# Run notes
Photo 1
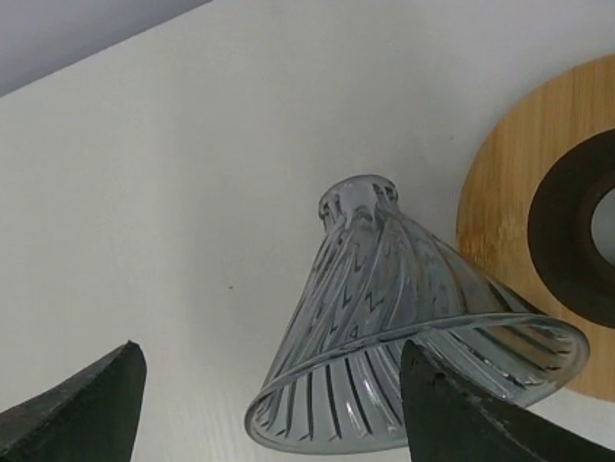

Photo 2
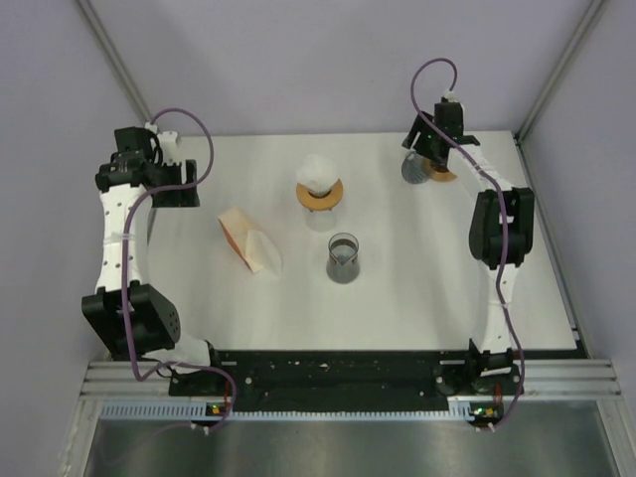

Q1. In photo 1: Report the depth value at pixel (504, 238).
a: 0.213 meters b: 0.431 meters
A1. a

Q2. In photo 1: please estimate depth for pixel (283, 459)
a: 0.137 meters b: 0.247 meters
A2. b

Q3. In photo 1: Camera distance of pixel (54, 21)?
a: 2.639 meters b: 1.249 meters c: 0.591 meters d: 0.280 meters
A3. d

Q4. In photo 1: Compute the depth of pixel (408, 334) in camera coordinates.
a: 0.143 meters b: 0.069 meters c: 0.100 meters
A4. a

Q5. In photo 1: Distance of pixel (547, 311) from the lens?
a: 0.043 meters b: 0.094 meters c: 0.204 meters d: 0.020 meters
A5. c

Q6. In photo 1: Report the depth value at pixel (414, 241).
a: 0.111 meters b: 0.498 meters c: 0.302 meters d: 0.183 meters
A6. d

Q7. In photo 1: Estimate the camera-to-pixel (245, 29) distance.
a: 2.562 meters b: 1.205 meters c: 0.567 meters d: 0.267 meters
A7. d

